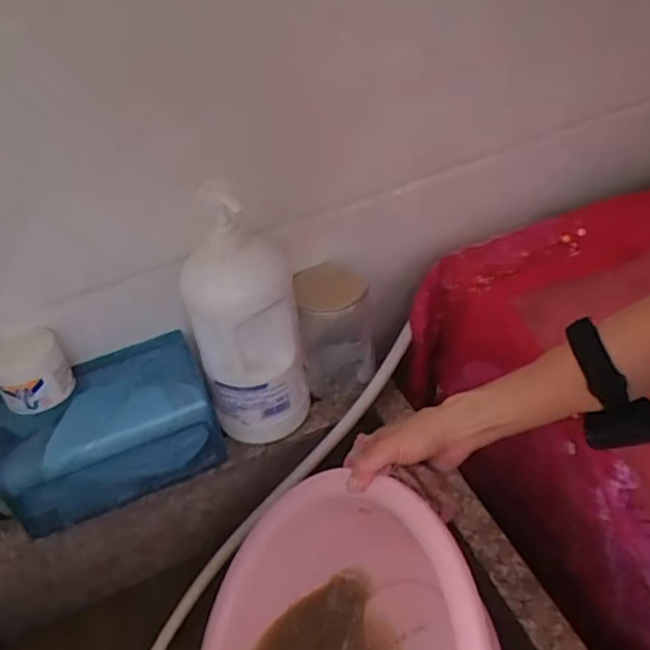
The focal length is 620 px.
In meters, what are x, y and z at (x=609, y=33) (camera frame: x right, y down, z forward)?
(0.279, -0.286, 0.612)

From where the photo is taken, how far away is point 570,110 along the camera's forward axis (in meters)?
0.743

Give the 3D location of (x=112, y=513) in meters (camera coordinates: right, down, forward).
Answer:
(-0.233, 0.206, 0.681)

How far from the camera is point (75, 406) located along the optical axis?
2.069 ft

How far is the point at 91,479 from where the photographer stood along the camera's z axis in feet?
2.071

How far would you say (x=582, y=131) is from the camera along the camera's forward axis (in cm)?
80.6

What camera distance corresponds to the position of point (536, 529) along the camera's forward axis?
2.394 ft

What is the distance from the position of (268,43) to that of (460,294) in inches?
13.87

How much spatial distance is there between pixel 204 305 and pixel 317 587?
0.318 m

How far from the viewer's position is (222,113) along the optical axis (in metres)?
0.699

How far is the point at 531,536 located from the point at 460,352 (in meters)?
0.236

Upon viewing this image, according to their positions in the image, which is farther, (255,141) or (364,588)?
(255,141)

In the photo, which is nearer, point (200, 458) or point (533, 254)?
point (200, 458)

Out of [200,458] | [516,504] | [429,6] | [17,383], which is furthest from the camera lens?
[516,504]

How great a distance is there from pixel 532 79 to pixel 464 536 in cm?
47.7

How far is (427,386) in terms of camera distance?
842 mm

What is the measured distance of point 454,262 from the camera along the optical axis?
75.7 cm

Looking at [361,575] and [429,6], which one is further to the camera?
[361,575]

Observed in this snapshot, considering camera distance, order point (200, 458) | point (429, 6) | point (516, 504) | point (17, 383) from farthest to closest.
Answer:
point (516, 504)
point (200, 458)
point (17, 383)
point (429, 6)

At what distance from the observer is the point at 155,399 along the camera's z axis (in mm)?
650

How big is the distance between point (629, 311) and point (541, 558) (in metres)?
0.392

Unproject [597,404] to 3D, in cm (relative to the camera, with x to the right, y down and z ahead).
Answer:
(22.0, 6.4, 50.3)

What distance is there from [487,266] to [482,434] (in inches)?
10.62
